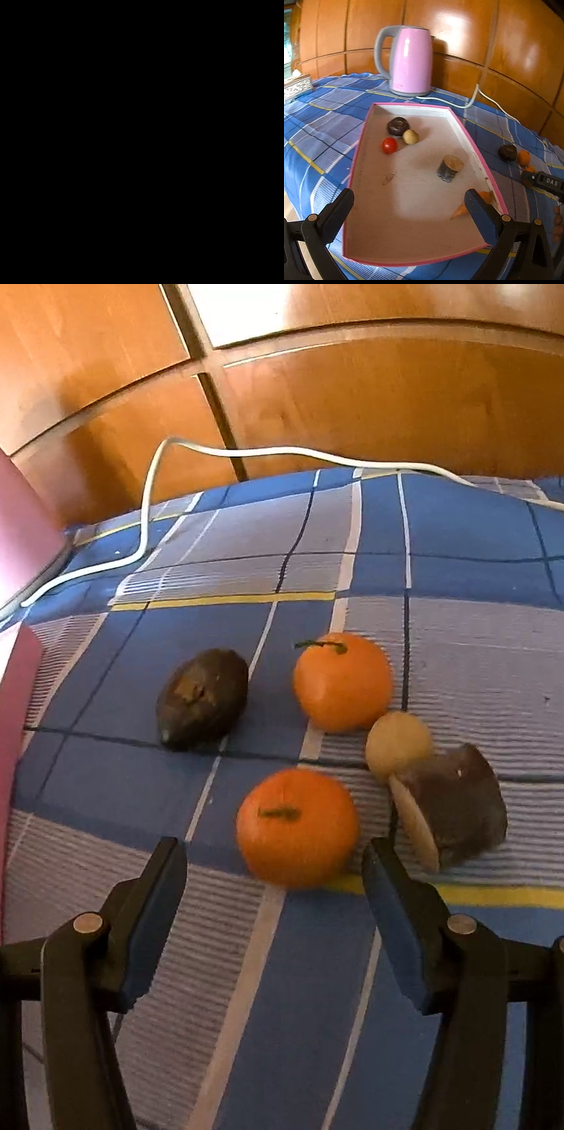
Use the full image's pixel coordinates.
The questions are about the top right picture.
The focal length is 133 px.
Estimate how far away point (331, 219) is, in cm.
6.5
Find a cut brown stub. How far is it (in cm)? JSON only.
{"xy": [450, 168], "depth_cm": 17.0}
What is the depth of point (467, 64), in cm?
41.9
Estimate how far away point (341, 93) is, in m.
0.423
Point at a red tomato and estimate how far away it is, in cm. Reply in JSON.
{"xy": [389, 145], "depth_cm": 20.4}
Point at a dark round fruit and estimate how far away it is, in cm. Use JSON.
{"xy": [398, 126], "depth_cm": 23.6}
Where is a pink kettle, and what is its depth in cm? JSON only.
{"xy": [410, 62], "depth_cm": 33.6}
